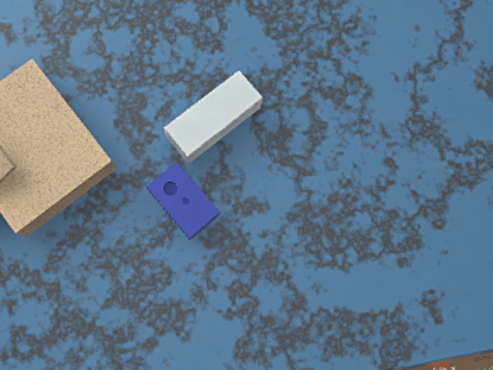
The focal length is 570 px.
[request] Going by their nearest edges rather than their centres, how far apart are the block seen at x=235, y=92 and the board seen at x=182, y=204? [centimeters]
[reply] 1
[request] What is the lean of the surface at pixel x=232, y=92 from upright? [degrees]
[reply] 90
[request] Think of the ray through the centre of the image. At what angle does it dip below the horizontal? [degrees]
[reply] 79
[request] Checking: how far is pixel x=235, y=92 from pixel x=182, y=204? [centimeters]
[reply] 11
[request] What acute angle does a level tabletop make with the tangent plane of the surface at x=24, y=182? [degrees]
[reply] 0
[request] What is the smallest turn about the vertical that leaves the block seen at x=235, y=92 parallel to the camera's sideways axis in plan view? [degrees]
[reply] 40
